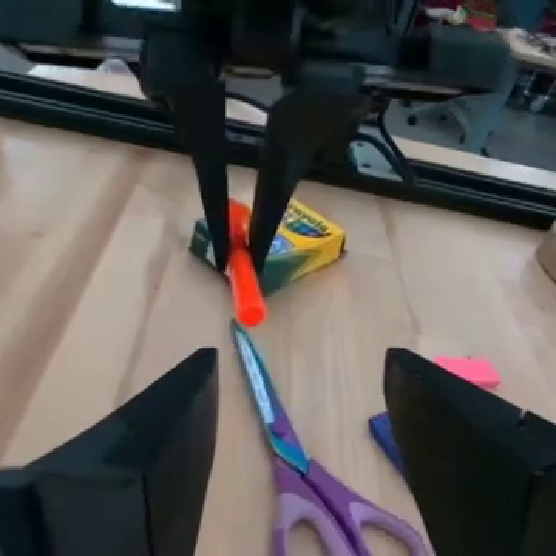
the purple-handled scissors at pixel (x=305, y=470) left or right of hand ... right
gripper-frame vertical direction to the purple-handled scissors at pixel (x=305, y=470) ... down
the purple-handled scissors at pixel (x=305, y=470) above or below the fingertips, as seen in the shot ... below
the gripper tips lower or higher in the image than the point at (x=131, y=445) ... higher
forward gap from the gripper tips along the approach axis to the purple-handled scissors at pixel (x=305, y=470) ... 4.2 in
